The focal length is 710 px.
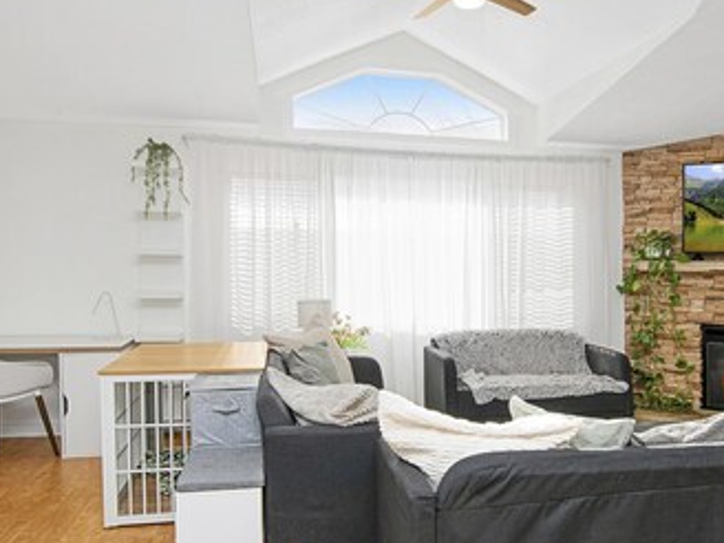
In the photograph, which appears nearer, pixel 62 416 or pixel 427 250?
pixel 62 416

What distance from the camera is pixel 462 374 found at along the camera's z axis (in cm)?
561

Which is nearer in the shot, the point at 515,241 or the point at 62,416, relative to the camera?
the point at 62,416

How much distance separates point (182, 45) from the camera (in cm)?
451

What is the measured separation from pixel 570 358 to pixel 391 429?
12.5ft

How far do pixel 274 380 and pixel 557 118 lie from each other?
3.78m

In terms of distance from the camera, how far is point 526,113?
21.5 ft

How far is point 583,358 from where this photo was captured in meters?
5.84

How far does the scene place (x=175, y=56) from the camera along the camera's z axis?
465 cm

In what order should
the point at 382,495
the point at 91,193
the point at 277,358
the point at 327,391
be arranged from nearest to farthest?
the point at 382,495 < the point at 327,391 < the point at 277,358 < the point at 91,193

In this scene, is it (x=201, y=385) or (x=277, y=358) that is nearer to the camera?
(x=201, y=385)

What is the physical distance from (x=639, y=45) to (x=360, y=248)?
2.75 metres

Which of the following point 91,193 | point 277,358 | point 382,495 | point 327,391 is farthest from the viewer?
point 91,193

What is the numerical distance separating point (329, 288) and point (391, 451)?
3.64 m

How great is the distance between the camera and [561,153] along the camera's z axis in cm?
655

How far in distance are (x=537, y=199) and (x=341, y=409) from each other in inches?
163

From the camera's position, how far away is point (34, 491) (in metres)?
4.29

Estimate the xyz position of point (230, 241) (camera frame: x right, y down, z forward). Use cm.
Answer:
(-105, -23, 597)

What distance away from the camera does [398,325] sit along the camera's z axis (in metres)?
6.27

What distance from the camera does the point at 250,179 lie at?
6011mm

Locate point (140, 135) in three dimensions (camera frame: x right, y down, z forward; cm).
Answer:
(-172, -106, 584)

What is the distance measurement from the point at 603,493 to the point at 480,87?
16.3 ft

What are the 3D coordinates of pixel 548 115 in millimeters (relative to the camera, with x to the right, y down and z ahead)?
(1659, -1368, 6243)
